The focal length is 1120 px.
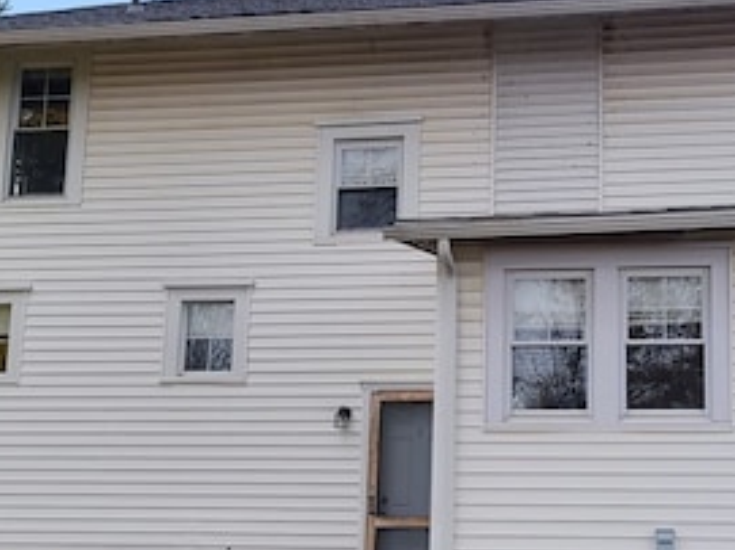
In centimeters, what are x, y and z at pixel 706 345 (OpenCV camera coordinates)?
(251, 52, 804)

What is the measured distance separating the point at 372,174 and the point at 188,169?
1862mm

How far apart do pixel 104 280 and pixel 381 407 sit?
310 cm

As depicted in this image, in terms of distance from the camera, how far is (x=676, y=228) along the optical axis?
8.04 metres

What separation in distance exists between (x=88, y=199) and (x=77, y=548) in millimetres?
3430

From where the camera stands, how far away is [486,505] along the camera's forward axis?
8271 mm

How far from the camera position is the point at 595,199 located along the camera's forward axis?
9997 millimetres

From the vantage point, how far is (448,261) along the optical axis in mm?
8485

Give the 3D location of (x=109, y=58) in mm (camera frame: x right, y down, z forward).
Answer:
(-2565, -2177, 11770)

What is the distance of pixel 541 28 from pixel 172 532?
585 centimetres

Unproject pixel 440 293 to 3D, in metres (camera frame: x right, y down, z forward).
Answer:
(0.57, 0.15, 8.56)

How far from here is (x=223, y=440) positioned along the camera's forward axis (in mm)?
10653

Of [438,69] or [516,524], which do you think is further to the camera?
[438,69]

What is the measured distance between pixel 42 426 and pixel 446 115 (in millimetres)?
4927

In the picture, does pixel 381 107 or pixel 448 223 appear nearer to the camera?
pixel 448 223

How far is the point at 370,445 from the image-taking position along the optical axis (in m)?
10.3

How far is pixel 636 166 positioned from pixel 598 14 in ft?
4.62

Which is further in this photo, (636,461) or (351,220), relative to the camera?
(351,220)

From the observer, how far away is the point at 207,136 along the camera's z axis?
11351 mm

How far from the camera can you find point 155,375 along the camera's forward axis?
1097cm

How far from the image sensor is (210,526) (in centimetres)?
1051
